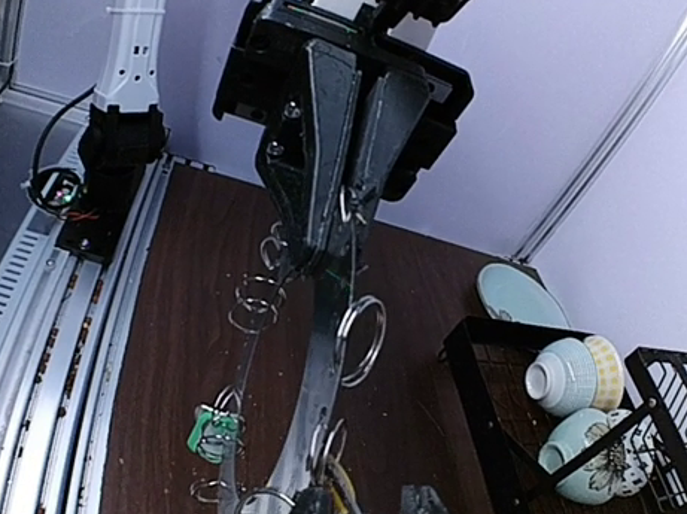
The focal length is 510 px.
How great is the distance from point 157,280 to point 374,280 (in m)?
0.306

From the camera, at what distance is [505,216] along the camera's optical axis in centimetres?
94.9

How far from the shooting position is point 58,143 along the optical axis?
2.055ft

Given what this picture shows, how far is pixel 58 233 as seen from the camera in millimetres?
516

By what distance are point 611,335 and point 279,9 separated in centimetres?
78.6

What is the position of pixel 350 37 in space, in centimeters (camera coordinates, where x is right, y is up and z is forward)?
(0.2, 8.2, 17.8)

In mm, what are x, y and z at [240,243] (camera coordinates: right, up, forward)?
(-134, 17, 652)

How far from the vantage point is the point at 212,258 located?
0.611 m

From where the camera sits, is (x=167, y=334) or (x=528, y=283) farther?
(x=528, y=283)

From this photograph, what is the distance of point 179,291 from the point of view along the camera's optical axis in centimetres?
55.2

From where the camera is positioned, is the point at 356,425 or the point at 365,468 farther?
the point at 356,425

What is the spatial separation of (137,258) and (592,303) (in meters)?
0.728

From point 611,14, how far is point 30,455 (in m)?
0.957

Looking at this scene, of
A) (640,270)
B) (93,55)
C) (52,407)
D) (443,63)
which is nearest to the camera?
(443,63)

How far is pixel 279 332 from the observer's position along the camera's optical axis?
0.574 meters

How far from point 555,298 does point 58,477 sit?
0.853 meters

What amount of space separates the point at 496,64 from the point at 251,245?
46.8 cm

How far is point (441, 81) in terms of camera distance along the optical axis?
0.202 m

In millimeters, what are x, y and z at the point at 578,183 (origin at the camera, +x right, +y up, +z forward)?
(452, 138, 893)

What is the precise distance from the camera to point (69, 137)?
64.6cm

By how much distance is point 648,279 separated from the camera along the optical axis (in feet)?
2.338

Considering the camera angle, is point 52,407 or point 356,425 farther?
point 356,425

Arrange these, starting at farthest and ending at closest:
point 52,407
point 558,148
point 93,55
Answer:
point 558,148, point 93,55, point 52,407
